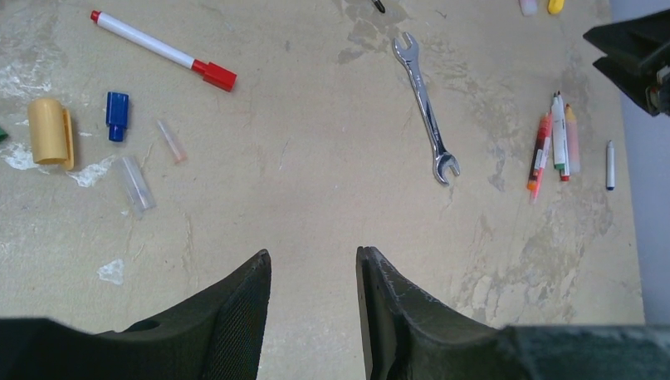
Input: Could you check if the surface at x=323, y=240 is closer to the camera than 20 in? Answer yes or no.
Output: Yes.
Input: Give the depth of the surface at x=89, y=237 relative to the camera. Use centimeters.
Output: 24.3 cm.
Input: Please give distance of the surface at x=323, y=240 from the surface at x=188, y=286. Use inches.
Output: 4.7 in.
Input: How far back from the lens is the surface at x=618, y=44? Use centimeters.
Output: 34.0 cm.
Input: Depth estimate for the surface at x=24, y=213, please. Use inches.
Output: 9.0 in.
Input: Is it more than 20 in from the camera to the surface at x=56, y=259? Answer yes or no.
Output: No.
